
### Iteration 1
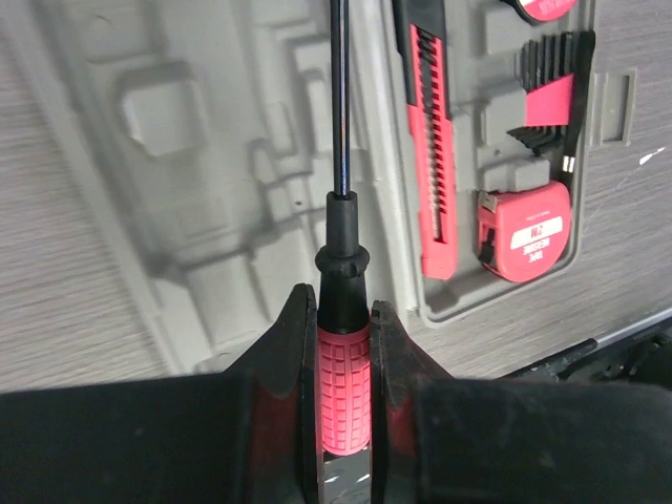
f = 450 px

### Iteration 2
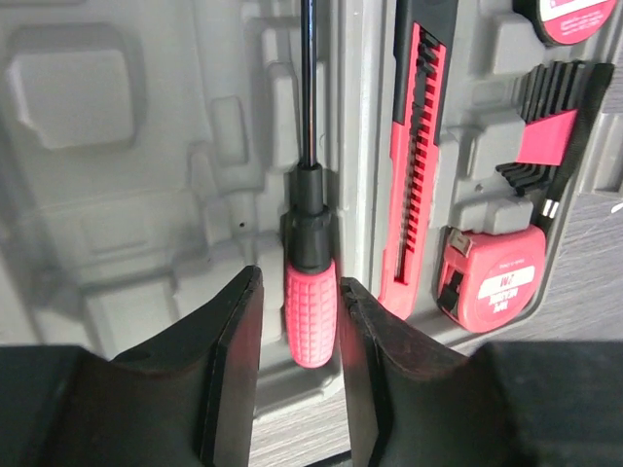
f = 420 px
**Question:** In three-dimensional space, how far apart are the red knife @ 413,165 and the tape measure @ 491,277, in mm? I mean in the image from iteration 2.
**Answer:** 76

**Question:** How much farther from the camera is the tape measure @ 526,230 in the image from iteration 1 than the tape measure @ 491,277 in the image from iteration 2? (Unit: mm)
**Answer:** 46

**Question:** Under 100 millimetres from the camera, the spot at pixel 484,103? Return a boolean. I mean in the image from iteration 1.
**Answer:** false

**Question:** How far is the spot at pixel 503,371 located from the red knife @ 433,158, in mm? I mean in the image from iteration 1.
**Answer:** 198

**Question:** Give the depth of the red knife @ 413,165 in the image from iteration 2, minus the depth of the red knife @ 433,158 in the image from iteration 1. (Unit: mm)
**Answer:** -52

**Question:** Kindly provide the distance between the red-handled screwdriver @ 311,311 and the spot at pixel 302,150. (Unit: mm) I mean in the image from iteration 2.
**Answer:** 64

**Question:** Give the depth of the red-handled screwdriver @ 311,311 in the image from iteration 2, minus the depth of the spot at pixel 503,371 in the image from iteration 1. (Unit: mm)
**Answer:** -176

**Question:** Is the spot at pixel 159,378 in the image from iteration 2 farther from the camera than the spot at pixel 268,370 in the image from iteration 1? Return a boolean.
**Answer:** false

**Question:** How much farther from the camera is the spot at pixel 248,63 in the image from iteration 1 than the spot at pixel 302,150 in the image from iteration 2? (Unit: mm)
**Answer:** 39

